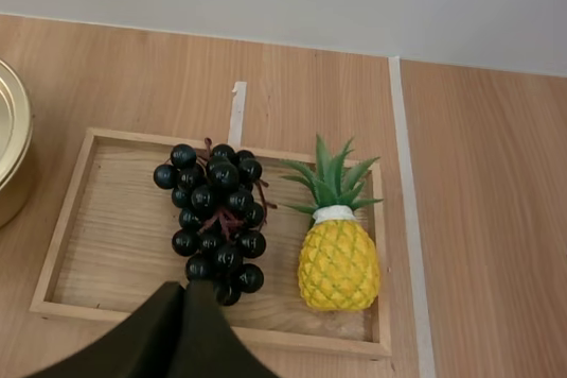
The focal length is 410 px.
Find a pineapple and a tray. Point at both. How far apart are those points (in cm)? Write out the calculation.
Pineapple: at (339, 278), depth ≈ 27.5 cm
Tray: at (110, 255), depth ≈ 33.1 cm
Offset in the image plane ≈ 17.0 cm
Depth offset = 33.1 − 27.5 = 5.6 cm
Distance = √(offset in the image plane² + depth offset²) = √(17.0² + 5.6²) = 17.9 cm
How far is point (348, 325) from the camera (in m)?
0.317
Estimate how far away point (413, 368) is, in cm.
31.3
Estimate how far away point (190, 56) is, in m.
0.438
